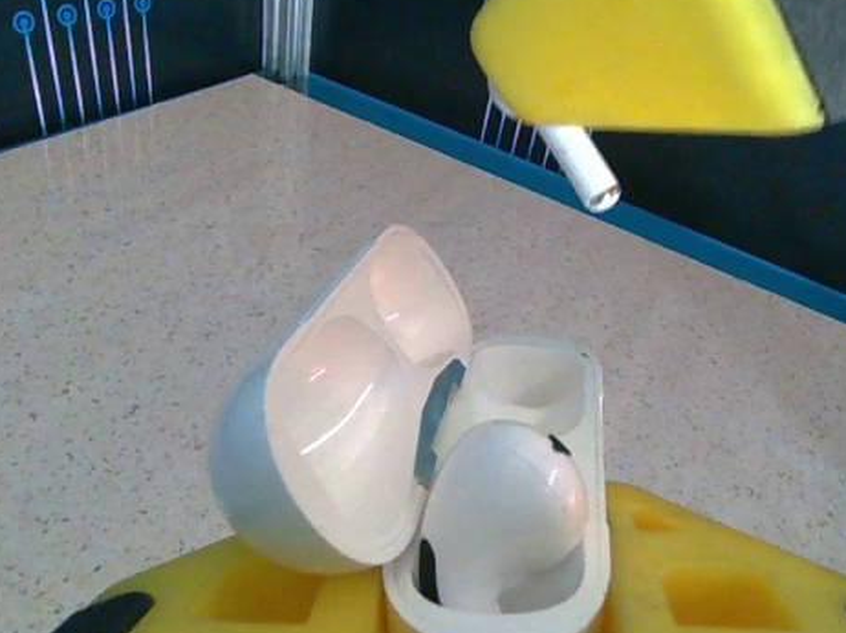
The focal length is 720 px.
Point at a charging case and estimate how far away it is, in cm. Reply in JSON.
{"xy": [334, 438], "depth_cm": 6.5}
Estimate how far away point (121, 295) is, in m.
0.45
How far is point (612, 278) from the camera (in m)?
0.57
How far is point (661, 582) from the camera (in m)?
0.07
